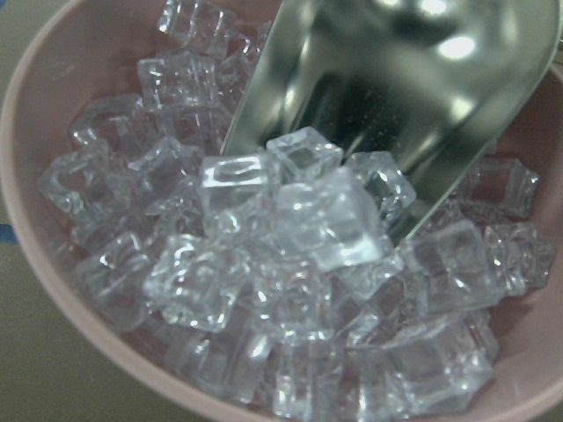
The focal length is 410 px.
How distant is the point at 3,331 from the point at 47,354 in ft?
0.08

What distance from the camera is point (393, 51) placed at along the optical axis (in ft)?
0.38

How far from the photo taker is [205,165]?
0.11 m

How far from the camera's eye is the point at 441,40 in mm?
125

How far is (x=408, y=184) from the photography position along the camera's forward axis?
0.393ft

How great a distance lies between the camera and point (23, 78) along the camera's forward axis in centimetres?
12.2

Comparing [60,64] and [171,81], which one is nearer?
[60,64]

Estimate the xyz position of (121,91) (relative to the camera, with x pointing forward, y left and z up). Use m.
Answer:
(0.170, 0.066, 0.051)

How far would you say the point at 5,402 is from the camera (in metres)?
0.17

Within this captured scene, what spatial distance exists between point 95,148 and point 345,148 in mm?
87

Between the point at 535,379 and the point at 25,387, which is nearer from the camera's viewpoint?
the point at 535,379

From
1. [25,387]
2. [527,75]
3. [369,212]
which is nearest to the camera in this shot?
[369,212]

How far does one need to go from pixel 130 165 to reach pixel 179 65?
55 mm

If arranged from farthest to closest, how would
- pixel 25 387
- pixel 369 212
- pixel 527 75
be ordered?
pixel 25 387 > pixel 527 75 > pixel 369 212

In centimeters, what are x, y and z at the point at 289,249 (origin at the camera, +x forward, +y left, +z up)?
(10.3, -0.2, -0.9)

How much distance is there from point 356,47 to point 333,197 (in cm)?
4.5

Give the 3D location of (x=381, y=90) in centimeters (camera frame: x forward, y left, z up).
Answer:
(11.9, -2.9, 3.6)

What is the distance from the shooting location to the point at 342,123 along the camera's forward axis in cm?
12.2

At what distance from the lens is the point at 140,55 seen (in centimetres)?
17.6

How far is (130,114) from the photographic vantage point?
0.16 m

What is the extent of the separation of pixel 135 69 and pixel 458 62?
0.418ft

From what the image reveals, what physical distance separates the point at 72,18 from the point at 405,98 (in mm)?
116
